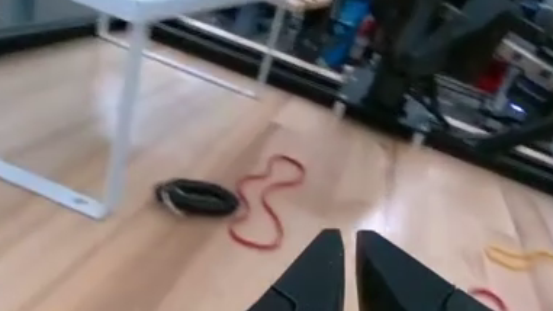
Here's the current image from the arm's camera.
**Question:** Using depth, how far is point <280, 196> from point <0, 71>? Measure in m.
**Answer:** 0.278 m

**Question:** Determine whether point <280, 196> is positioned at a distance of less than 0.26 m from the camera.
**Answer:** No

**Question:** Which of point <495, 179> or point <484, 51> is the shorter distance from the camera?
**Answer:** Point <484, 51>

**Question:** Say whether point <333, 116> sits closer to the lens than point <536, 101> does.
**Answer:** No

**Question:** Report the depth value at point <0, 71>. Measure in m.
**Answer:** 0.438 m

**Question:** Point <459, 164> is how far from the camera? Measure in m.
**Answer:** 0.573 m

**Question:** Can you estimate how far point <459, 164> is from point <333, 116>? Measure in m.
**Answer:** 0.169 m

